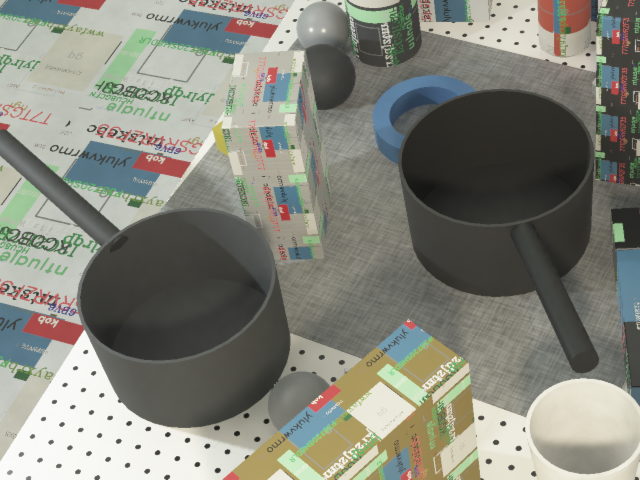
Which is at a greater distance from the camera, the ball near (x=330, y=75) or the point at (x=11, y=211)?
point at (x=11, y=211)
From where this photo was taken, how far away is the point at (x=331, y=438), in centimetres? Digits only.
96
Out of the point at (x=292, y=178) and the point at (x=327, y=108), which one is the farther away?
point at (x=327, y=108)
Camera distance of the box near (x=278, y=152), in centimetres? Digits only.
118
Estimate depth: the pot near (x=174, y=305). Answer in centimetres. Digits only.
127
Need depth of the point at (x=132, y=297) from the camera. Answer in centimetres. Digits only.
126
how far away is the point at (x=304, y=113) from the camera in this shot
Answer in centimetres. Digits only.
121
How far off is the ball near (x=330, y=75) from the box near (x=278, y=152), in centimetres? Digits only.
21
